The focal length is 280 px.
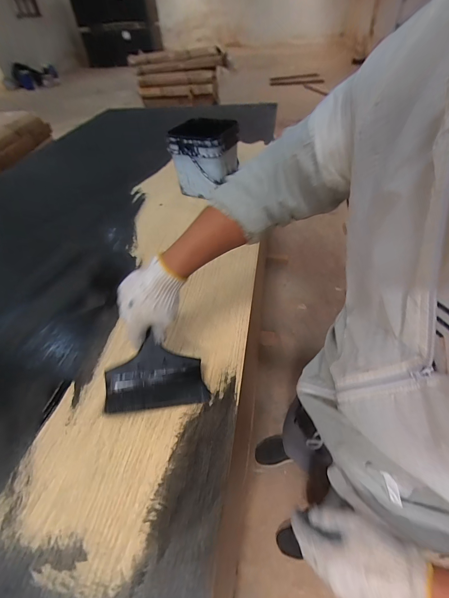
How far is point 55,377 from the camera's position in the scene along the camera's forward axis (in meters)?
0.556

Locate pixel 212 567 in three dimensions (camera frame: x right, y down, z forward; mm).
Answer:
(-15, 334, 353)

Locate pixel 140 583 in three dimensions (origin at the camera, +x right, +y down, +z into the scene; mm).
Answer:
(-101, 345, 345)

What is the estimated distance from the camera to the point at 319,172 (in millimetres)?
331

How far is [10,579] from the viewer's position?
0.355 metres

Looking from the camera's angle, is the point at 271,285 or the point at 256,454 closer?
the point at 256,454

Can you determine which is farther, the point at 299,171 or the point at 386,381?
the point at 299,171

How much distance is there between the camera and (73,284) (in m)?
0.745

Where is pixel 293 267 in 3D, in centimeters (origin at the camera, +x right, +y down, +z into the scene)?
(46.3, -21.4, 191.1)

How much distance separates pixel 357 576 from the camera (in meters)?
0.314

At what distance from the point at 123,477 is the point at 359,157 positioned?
51.7cm

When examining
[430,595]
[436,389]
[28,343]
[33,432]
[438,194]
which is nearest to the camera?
[438,194]

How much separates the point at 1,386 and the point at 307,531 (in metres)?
0.585

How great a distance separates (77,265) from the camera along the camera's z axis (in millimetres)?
794

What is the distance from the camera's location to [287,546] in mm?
956

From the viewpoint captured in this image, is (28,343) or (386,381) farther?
(28,343)

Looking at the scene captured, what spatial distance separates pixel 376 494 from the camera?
383 mm

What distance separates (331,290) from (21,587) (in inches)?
67.83

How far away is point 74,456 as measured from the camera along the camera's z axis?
449mm

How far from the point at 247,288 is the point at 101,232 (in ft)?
2.005

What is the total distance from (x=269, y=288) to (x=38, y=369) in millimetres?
1377

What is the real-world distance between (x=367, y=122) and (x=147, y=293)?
0.325 metres

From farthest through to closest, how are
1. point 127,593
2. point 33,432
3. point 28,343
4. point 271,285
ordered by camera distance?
point 271,285 > point 28,343 > point 33,432 > point 127,593
